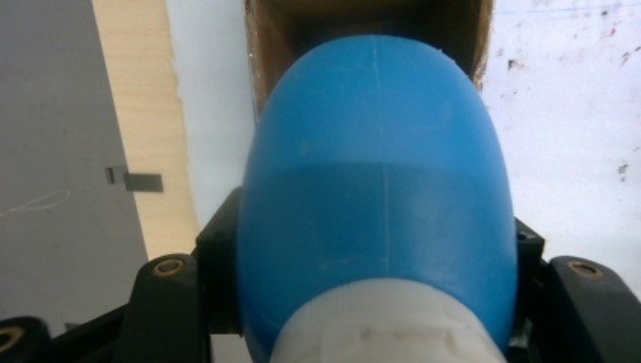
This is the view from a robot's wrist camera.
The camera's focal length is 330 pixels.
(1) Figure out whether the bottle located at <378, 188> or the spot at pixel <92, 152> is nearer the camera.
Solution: The bottle located at <378, 188> is closer to the camera.
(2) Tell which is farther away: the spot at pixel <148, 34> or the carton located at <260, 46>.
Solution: The spot at pixel <148, 34> is the farther one.
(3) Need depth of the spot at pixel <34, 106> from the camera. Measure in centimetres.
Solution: About 101.8 cm.
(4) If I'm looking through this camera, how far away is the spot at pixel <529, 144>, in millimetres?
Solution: It's roughly 300 mm from the lens.
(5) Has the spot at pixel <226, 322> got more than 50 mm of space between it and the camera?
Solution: Yes
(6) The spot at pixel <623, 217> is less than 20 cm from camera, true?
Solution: No
